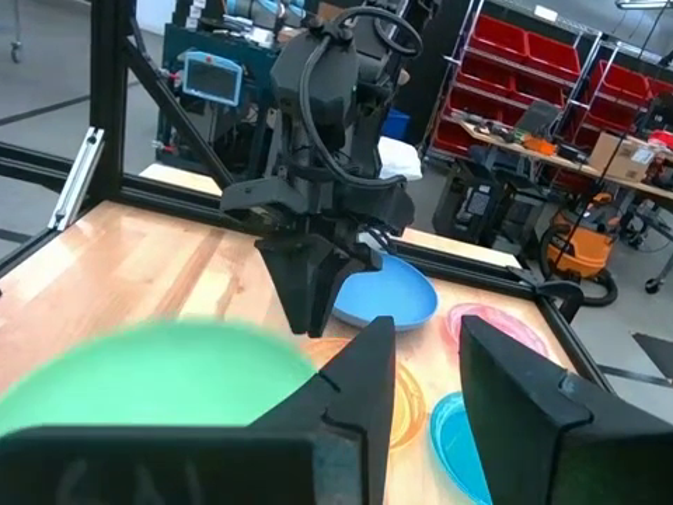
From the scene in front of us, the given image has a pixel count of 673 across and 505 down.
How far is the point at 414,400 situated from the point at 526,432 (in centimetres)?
44.4

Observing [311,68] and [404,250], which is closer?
[311,68]

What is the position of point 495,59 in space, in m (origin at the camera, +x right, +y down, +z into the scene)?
(1.453, -1.759, 4.012)

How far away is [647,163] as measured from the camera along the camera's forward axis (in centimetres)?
291.2

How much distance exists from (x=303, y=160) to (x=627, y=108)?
499.9cm

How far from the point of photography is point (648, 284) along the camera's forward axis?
334.0cm

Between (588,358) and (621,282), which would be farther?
(621,282)

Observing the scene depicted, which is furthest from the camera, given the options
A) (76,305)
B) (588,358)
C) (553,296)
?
(553,296)

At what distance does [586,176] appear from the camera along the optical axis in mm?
2952

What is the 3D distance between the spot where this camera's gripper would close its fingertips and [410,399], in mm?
408

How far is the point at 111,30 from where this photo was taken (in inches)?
23.54

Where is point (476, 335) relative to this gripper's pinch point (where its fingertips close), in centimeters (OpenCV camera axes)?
(0.7, -0.2, -1.7)

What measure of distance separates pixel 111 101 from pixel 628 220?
4277 mm

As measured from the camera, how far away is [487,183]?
2926mm

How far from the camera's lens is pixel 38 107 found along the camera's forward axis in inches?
129.49

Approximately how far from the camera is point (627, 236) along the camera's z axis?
4151mm

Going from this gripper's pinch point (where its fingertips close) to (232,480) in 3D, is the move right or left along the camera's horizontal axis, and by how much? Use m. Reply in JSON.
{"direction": "left", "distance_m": 0.030}

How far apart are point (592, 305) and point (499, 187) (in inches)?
39.25

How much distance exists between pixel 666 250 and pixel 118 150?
16.505 feet

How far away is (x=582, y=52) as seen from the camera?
164.34 inches

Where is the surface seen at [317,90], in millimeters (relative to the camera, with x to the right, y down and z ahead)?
(-13, -117, 330)

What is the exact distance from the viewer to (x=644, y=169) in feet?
9.630

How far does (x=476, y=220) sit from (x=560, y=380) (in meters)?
3.100

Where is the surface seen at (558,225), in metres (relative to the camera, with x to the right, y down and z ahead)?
(1.545, -0.191, 3.016)

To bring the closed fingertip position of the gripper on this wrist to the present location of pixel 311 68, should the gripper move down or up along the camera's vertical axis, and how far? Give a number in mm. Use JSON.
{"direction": "up", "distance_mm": 153}

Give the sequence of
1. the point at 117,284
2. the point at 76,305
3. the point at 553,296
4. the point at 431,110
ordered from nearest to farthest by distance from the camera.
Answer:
the point at 76,305 → the point at 117,284 → the point at 553,296 → the point at 431,110
